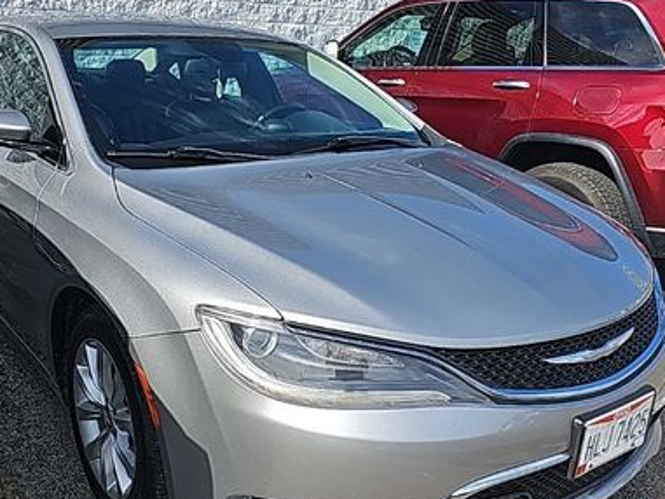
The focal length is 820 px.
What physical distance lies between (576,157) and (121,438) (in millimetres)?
3185

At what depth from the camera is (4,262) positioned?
122 inches

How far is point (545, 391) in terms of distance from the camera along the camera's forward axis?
208cm

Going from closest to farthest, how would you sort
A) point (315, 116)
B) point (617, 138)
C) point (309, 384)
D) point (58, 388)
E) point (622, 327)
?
1. point (309, 384)
2. point (622, 327)
3. point (58, 388)
4. point (315, 116)
5. point (617, 138)

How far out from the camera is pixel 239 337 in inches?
79.0

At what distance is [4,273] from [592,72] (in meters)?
3.23

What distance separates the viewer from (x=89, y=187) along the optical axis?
2.61 metres

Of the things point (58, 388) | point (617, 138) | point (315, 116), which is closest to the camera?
point (58, 388)

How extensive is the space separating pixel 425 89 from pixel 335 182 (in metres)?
2.80

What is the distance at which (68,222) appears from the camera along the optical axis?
8.47 ft

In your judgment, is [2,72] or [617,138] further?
[617,138]

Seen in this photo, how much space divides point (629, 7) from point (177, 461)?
12.0ft

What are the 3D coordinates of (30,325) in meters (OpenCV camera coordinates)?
(-1.09, 0.27, 2.92)

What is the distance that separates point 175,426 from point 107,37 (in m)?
1.87

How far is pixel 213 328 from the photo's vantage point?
6.63 feet

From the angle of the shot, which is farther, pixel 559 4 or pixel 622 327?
pixel 559 4

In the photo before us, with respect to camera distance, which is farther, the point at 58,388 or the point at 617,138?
the point at 617,138

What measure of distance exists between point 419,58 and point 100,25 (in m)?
2.67

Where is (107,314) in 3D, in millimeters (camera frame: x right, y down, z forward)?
(-644, 187, 2316)

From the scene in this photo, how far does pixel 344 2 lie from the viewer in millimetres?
9637

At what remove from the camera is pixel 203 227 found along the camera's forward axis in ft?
7.56

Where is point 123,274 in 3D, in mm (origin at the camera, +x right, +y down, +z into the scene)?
(-590, 71, 2280)

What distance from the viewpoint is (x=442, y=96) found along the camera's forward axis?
17.3 ft
